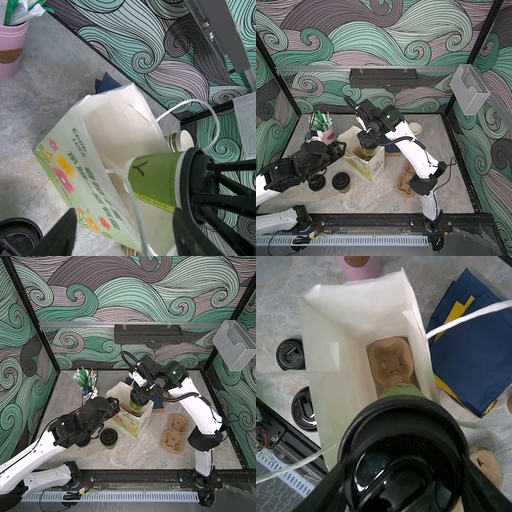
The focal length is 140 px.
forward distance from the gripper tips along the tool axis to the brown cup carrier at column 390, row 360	29.9 centimeters
